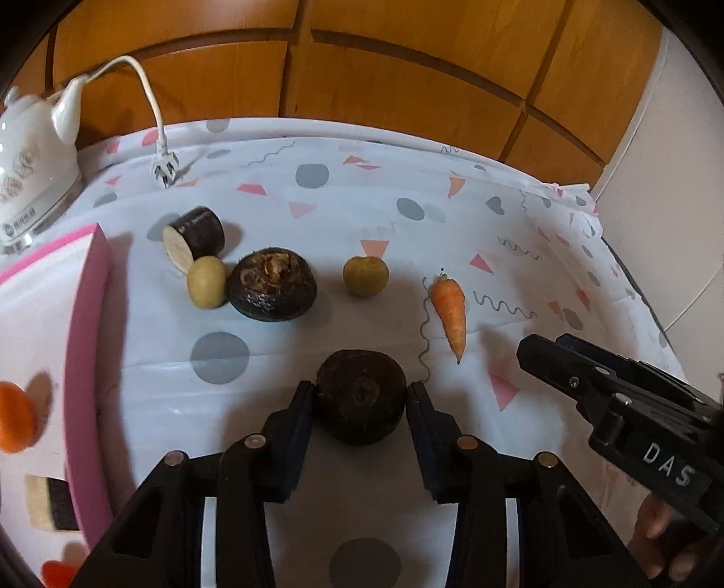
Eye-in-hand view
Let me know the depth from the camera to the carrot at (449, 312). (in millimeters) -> 174 mm.
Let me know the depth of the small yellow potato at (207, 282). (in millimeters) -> 128 mm.
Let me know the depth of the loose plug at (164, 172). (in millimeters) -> 202 mm.
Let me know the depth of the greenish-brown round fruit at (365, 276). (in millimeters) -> 163 mm.
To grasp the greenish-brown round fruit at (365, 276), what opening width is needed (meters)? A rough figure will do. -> 0.03 m.
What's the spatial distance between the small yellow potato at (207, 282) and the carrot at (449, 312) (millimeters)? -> 145 mm.
